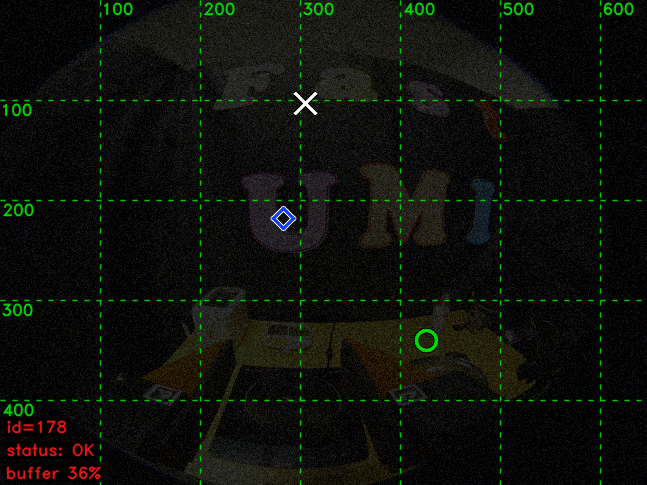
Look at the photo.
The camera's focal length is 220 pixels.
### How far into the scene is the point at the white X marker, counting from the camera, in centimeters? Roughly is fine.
58 cm

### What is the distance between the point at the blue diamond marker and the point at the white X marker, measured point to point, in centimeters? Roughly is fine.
46 cm

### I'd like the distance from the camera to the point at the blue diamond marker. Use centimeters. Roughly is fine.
66 cm

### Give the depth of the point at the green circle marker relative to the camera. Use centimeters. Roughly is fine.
62 cm

